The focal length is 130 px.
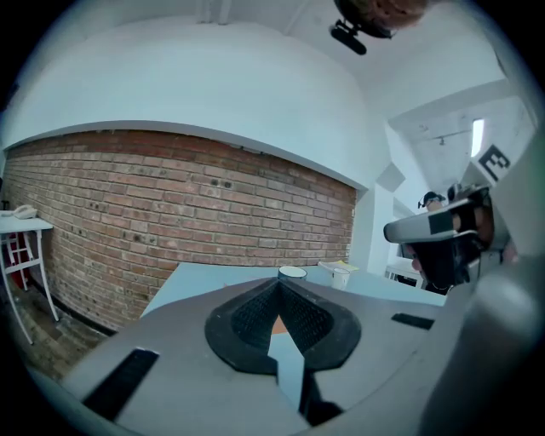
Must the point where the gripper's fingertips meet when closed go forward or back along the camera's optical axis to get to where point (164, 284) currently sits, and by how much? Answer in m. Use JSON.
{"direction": "forward", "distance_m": 0.232}

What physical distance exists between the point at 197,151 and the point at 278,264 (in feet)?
2.621

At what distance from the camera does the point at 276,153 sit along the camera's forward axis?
678 millimetres

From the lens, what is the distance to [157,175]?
510 millimetres

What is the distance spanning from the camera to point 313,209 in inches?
34.21

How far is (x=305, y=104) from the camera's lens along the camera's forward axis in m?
0.679

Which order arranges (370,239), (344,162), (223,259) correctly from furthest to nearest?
1. (370,239)
2. (344,162)
3. (223,259)

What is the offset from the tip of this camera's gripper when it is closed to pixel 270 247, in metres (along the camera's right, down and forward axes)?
(-0.036, 0.126, 0.640)

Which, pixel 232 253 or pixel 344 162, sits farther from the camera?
pixel 344 162

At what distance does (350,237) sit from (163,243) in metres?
1.330

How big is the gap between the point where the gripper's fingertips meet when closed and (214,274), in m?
0.547

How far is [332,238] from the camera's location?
3.094ft

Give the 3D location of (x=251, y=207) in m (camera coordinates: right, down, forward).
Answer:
(-0.130, -0.054, 0.705)

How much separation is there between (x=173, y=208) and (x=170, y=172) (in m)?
0.187

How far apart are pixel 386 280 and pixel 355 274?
20.5 cm

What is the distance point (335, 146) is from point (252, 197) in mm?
662

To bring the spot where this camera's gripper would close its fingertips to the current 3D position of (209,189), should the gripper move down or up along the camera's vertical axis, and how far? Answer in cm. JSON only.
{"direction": "up", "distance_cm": 19.7}

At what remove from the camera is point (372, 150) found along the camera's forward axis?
90.6cm

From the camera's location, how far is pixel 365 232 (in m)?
0.924

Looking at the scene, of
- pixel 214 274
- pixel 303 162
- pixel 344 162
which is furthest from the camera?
pixel 344 162

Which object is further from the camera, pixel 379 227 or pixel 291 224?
pixel 379 227

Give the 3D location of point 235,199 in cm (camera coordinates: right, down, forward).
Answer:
(-21.3, -9.4, 67.1)

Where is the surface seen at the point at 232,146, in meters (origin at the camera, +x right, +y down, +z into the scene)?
(-0.243, -0.402, 0.654)

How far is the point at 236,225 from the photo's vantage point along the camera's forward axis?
0.674 metres

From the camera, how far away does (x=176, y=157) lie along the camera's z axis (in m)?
0.543

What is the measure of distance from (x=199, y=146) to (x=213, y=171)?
169 millimetres
